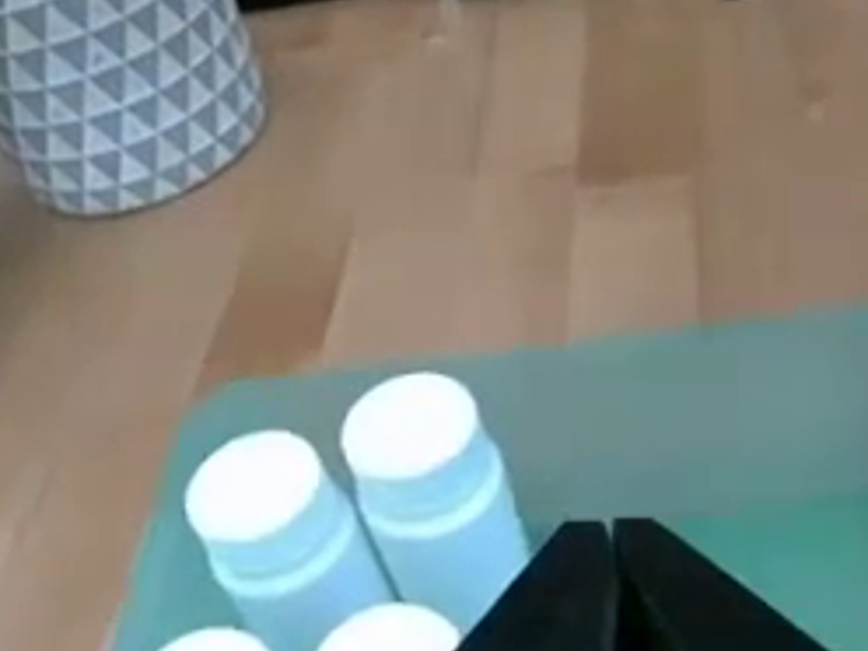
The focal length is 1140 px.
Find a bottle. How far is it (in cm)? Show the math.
Position in the image: (425, 456)
Edges: (371, 531), (504, 469)
Size in the image = sqrt((504 - 371)^2 + (531 - 469)^2) = 147 px
Physical size: about 3.8 cm
Depth = focal length * physical size / size in the image = 1140 * 3.8 / 147 = 29.5 cm
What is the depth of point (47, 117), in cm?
49.8
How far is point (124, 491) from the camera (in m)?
0.401
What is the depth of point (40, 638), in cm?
36.0
